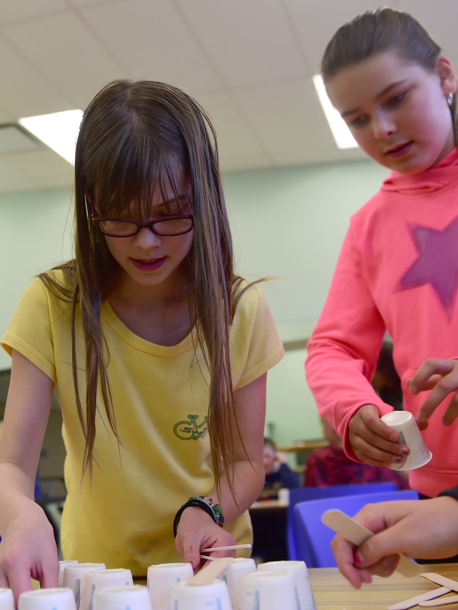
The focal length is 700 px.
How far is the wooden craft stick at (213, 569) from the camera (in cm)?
73.2
